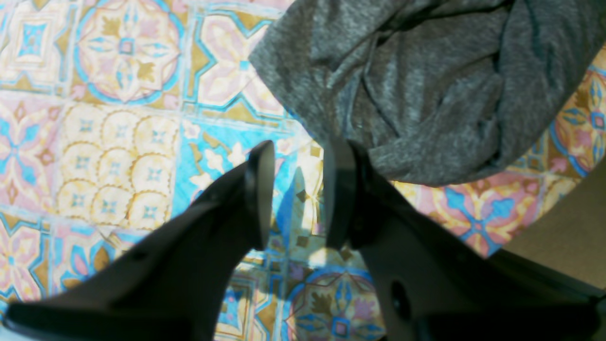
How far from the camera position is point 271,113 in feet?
0.615

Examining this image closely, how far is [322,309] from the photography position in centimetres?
18.9

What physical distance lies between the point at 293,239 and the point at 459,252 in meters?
0.139

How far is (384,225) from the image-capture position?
78mm

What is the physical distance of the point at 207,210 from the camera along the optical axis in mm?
73

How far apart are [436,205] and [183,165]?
0.614 feet

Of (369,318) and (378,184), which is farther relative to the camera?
(369,318)

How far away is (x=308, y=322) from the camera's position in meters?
0.189

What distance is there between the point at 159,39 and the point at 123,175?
0.344 feet

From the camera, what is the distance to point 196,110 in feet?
0.620

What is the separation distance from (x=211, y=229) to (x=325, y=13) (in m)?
0.158

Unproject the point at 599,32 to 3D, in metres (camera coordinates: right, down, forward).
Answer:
(0.200, -0.097, 0.171)

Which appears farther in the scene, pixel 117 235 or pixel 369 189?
pixel 117 235

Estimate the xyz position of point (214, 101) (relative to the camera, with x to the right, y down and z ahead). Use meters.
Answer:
(-0.069, -0.053, 0.189)

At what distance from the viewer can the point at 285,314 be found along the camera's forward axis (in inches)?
7.44

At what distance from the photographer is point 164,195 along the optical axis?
0.623 ft

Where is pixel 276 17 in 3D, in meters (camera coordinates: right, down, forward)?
(-0.023, -0.113, 0.186)

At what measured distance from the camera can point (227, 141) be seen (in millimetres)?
189

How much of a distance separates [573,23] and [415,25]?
0.105 metres

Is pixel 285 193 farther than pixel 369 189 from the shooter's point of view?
Yes

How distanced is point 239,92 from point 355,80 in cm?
8.4
